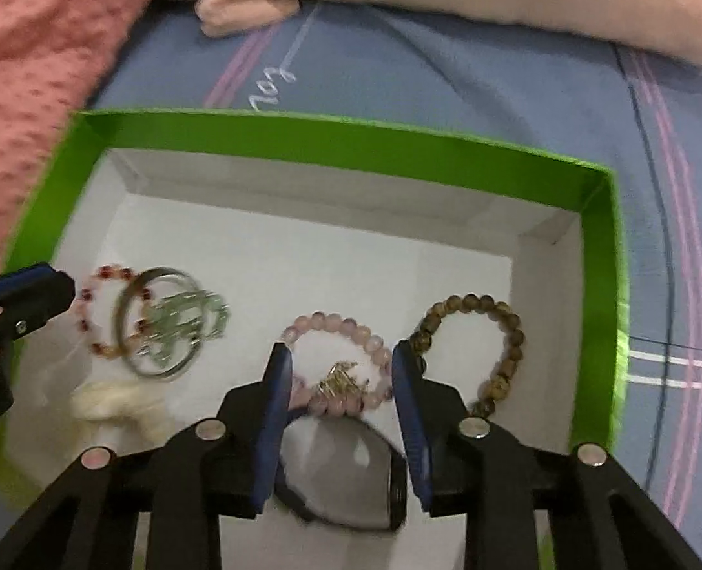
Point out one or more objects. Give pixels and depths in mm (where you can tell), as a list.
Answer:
- brown bead bracelet (480, 343)
- green-rimmed white box (351, 137): 159 mm
- pink bead bracelet (345, 330)
- silver bangle (164, 330)

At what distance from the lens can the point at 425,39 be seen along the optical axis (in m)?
0.26

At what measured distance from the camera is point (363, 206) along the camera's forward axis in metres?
0.21

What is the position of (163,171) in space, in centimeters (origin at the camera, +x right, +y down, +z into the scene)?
(-11.5, -6.8, 21.9)

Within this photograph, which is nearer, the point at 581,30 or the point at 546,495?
the point at 546,495

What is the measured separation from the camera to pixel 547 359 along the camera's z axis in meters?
0.18

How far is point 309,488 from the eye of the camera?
0.17 m

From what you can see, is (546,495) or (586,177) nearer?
(546,495)

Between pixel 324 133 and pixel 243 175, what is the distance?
6.4 centimetres

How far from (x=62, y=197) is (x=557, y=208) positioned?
10.39 inches

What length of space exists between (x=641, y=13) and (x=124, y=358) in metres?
0.44

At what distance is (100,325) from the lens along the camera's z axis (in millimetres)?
210

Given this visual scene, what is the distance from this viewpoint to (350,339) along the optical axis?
19.7 centimetres

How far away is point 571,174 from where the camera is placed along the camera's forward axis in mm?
144

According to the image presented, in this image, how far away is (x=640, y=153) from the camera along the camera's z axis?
8.59 inches

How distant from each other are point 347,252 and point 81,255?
166 mm

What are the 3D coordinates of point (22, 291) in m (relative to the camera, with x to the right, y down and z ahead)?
(-0.129, 0.006, 0.117)

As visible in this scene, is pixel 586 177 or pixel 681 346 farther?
pixel 681 346
